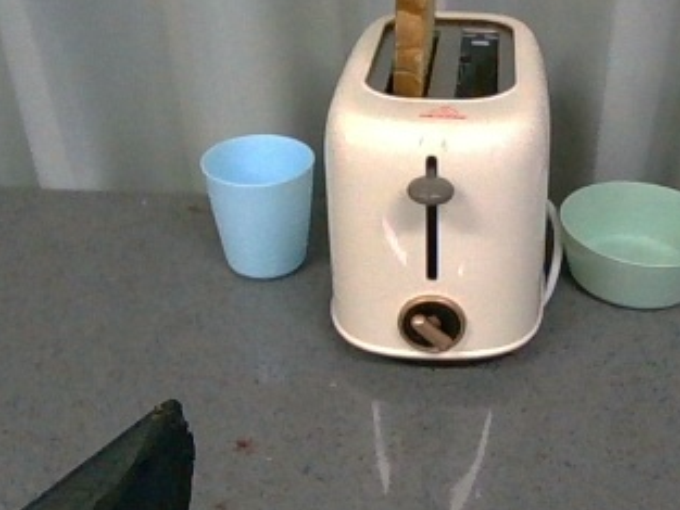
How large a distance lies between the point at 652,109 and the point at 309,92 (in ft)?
0.92

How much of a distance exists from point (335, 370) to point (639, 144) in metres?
0.33

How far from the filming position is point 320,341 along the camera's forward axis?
0.58 meters

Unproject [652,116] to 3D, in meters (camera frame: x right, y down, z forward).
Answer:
(0.252, -0.113, 0.674)

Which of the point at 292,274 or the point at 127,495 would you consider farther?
the point at 292,274

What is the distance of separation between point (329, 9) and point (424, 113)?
25.9 centimetres

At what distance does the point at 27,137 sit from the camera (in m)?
0.78

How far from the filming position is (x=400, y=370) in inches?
21.48

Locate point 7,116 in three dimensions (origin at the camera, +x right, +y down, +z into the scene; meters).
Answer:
(-0.277, -0.117, 0.775)

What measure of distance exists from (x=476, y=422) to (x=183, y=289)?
9.52 inches

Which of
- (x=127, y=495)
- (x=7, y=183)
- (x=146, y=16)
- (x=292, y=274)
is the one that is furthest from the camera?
(x=7, y=183)

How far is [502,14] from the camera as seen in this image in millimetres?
670

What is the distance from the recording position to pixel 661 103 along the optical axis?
0.67 meters

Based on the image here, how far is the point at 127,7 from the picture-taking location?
704 millimetres

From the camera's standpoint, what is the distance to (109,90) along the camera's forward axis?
740mm

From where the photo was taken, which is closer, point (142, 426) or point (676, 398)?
point (142, 426)

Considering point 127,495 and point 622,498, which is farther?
point 622,498

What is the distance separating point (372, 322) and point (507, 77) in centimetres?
16.9

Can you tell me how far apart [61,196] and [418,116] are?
41.4 cm

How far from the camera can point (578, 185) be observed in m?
0.71

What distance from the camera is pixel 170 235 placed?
0.70 m

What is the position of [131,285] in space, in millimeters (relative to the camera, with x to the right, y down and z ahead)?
(-146, 22, 644)

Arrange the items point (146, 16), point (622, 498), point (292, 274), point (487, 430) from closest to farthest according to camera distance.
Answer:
point (622, 498), point (487, 430), point (292, 274), point (146, 16)
